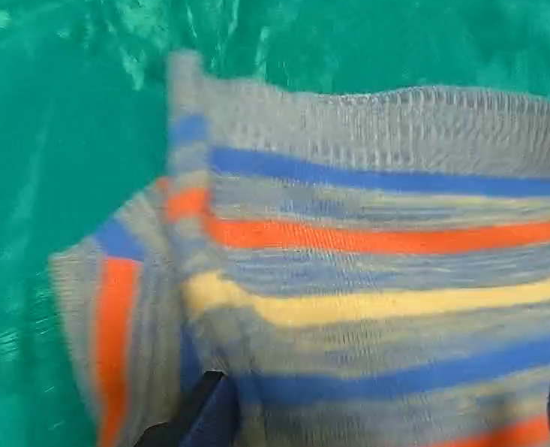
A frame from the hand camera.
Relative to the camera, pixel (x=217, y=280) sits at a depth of 131 mm.
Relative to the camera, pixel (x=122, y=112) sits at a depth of 156 mm.
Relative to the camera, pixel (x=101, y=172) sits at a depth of 145 mm.
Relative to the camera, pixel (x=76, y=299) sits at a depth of 125 mm.
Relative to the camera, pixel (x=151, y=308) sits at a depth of 128 mm.
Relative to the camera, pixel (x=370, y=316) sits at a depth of 134 mm.
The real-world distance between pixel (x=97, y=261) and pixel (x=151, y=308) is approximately 23 mm.
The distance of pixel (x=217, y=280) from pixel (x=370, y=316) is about 47 mm.
